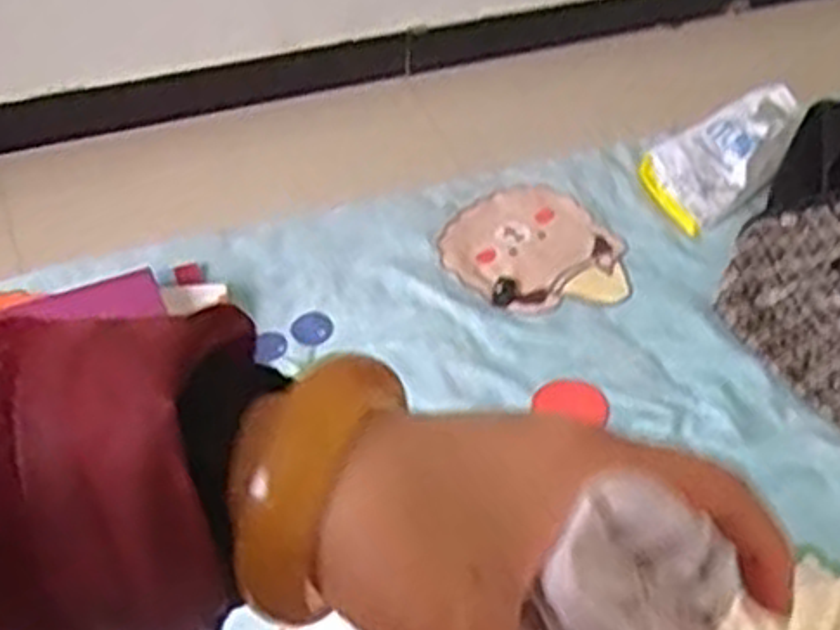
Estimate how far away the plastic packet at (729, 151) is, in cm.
134.7
